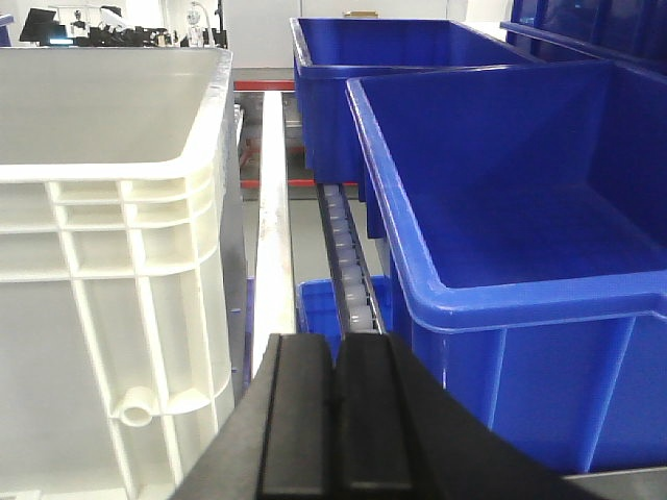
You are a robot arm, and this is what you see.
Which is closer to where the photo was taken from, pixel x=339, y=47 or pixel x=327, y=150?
Pixel x=327, y=150
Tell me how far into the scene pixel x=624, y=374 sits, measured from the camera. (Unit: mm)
293 millimeters
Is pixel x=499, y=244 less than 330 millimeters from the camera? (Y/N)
N
